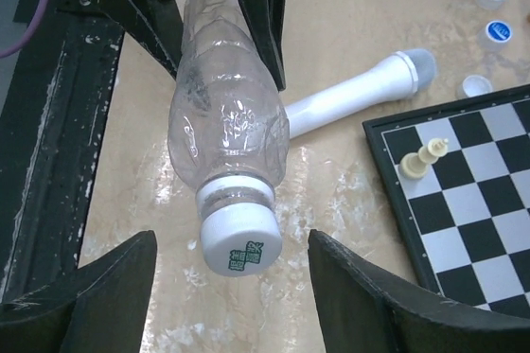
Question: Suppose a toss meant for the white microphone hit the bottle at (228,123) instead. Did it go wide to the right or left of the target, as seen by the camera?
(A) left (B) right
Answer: A

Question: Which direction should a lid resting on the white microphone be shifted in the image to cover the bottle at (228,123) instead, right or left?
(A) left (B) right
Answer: A

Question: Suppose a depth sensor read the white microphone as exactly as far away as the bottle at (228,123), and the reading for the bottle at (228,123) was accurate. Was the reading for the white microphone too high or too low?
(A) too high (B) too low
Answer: B

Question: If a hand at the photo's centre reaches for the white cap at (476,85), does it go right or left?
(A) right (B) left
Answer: A

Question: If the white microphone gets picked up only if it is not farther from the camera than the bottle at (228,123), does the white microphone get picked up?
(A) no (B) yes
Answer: A

